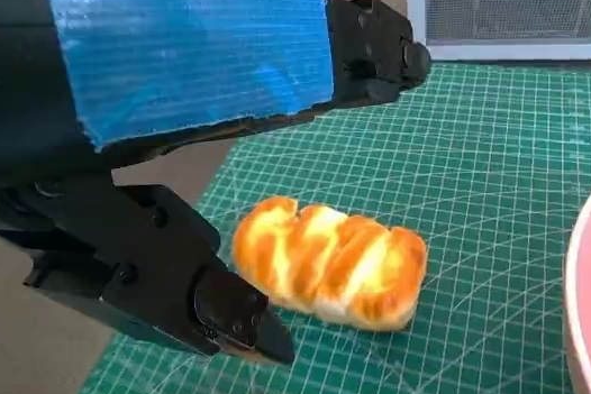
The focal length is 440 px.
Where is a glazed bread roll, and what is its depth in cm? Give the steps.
Pixel: (332, 265)
Opposite edges: (235, 238), (418, 289)
Span in the image = √((418 − 235)² + (289 − 238)²) = 190 px
Physical span ≈ 10.6 cm
Distance from the camera = focal length × physical span ÷ span in the image = 440 × 10.6 ÷ 190 = 24.5 cm
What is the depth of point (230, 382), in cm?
23.9
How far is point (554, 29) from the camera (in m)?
1.341
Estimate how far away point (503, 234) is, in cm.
27.2
